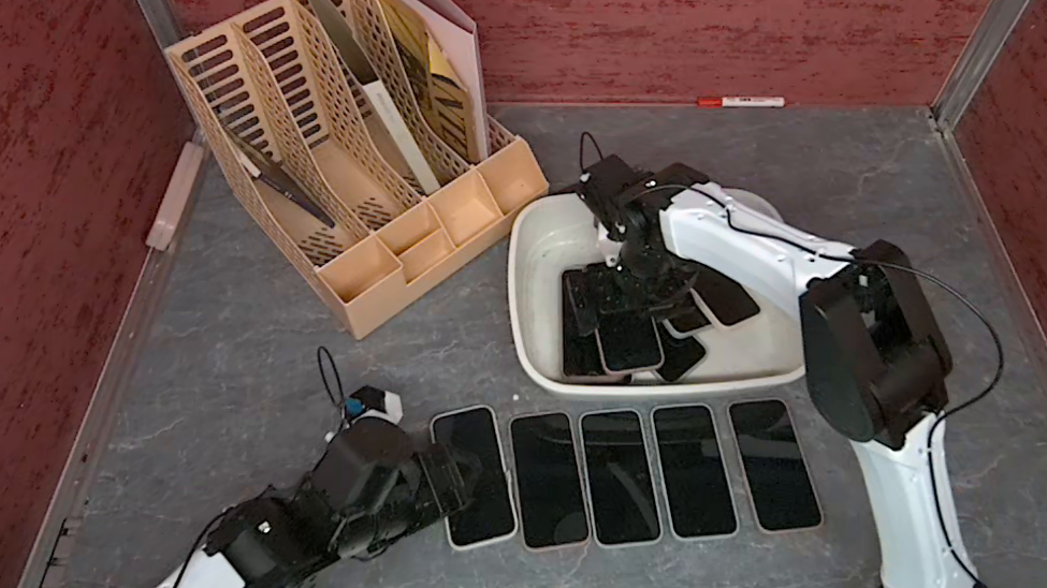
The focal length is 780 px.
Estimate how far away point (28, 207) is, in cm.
84.7
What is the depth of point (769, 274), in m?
0.62
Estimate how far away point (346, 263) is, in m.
0.95
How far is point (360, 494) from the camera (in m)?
0.65
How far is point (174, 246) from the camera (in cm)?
108.5
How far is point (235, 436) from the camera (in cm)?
89.8
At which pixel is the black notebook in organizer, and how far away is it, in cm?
(273, 172), 112.5 cm
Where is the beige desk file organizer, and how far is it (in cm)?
(331, 98), 107.4 cm
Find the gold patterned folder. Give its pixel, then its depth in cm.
(446, 70), 92.4 cm
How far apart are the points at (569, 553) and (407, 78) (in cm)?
61.4
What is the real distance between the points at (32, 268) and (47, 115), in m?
0.17
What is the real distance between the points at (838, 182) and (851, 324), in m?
0.64
